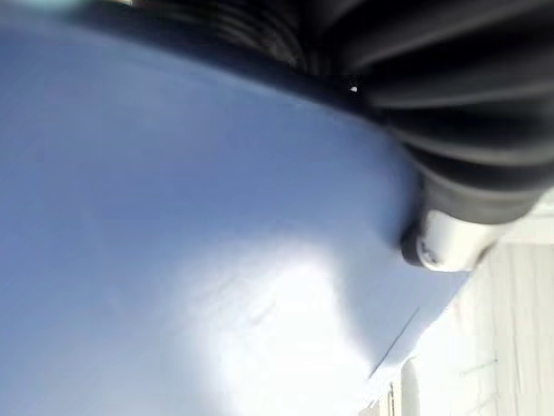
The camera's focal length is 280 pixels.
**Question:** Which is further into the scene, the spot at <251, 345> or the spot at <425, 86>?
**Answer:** the spot at <251, 345>

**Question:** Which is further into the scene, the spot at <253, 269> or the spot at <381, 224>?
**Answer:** the spot at <381, 224>

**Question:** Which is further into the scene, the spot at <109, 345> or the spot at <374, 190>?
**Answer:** the spot at <374, 190>

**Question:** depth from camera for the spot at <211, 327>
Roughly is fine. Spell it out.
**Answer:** seven centimetres

